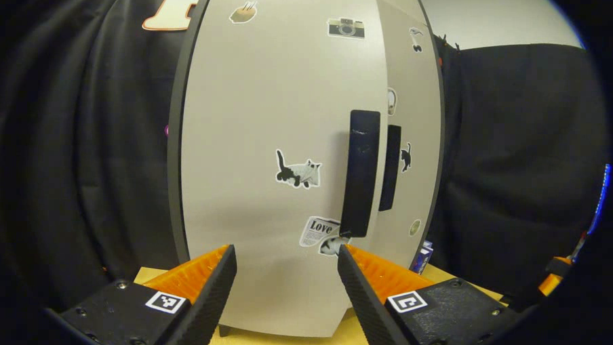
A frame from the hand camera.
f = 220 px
The spot at (263, 213) vs the spot at (180, 276): is the first one nearer the camera? True or false?
False.
The spot at (270, 83) vs the spot at (149, 191): is the first one nearer the camera? True or false?
True.
The spot at (139, 196) vs the spot at (114, 137): is the first one nearer the camera? True or false?
False.
what is distance of the spot at (138, 255) to the camera
51.8 cm.
Not the pixel distance, the real one: how far is the spot at (270, 83) from the spot at (263, 213)?
16.8 cm.
